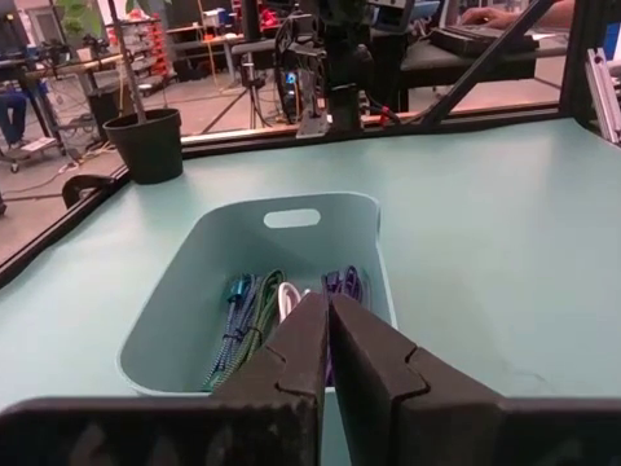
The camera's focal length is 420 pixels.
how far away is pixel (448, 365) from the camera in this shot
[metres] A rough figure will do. Around 0.07 m.
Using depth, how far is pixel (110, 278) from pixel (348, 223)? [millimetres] Best guess: 239 mm.
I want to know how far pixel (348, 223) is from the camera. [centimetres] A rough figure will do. Depth: 35 cm.
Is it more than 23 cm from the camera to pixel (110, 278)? yep
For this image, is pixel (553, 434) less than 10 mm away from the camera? nope
